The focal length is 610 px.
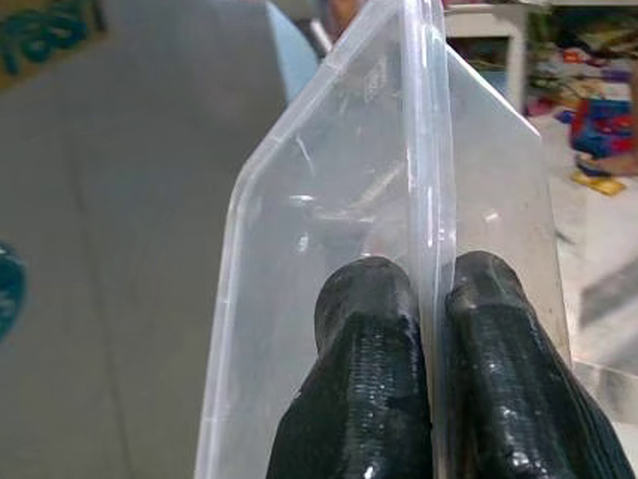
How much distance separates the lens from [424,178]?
96mm

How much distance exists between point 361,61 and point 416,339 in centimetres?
7.8

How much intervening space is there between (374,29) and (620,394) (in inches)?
43.66

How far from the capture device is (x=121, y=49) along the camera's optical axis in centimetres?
43.4

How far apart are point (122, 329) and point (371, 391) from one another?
1.392 feet

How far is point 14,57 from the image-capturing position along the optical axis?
35.3cm

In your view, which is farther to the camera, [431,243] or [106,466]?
[106,466]

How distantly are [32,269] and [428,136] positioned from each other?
0.335m

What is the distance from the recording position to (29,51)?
0.362m

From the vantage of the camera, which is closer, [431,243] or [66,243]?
[431,243]

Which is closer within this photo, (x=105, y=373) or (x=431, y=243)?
(x=431, y=243)

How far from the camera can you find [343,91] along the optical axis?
0.455ft

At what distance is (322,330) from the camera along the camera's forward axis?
8.8 centimetres

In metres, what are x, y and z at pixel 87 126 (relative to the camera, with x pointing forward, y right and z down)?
(0.409, -0.149, -0.073)

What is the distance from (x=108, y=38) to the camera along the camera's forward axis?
42.2 cm

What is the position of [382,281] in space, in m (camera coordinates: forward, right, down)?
(0.083, 0.009, 0.006)

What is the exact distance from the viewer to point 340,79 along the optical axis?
13.7 centimetres

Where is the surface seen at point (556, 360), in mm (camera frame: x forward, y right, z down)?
(66, 27, 14)

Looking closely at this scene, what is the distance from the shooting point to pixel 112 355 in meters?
0.449

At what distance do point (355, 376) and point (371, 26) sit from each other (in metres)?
0.089

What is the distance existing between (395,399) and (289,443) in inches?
0.46
